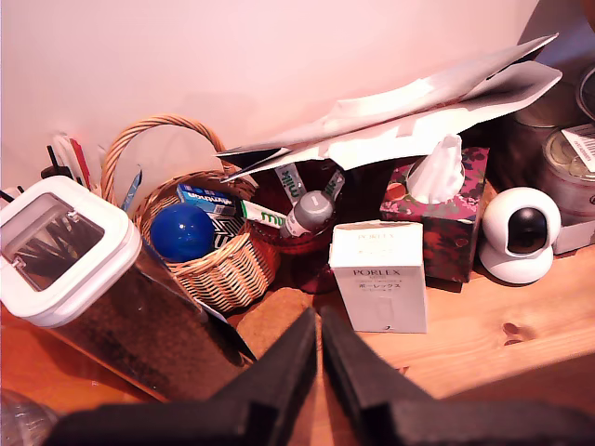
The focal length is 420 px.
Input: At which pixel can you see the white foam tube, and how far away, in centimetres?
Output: I can't see the white foam tube here.
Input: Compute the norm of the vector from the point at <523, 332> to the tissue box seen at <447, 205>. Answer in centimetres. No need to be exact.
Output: 17 centimeters
